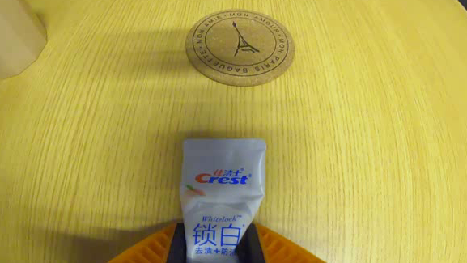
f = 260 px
versus the round cork coaster at pixel (239, 47), the white toothpaste tube in camera depth: closer
Answer: to be horizontally centred in the photo, the beige handled cup moves right.
For the beige handled cup to get to the round cork coaster at pixel (239, 47), it must be dragged across the image to the right.
The white toothpaste tube, as compared with the beige handled cup, is found further to the right in the image.
Toward the white toothpaste tube, the round cork coaster at pixel (239, 47) must move in the image in this vertical direction: down.
In this shot, the vertical image direction of the white toothpaste tube with respect to the beige handled cup is down.
